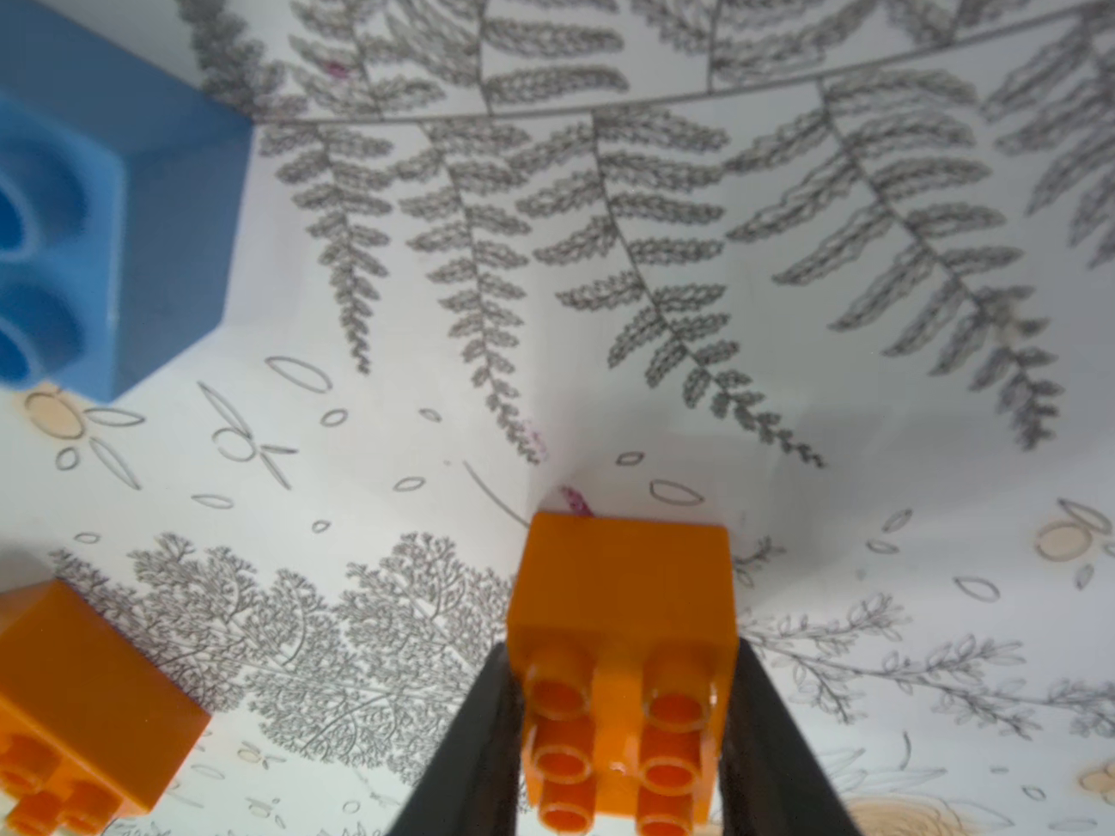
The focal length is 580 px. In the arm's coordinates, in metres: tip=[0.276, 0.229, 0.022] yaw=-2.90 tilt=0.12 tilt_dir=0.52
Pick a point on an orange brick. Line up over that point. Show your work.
Orange brick: at (622, 597)
Going straight down, the gripper lands at: (615, 670)
Gap right in the image ≈ 0.001 m
Gap up in the image ≈ 0.020 m
Image right, in the arm's axes = (cos(yaw), sin(yaw)) = (cos(-2.90), sin(-2.90)) = (-0.971, -0.239)
Image up, in the arm's axes = (-sin(yaw), cos(yaw)) = (0.239, -0.971)
Move = gap right * image right + gap up * image up = 0.001 * (-0.971, -0.239) + 0.020 * (0.239, -0.971) = (0.004, -0.020) m
Target = tip + move = (0.276, 0.229) + (0.004, -0.020) = (0.280, 0.209) m
Length of the move = sqrt(0.004^2 + (-0.020)^2) = 0.02040 m
Lined up before the move (within 0.02 m)? 0.02040 >= 0.02, so no
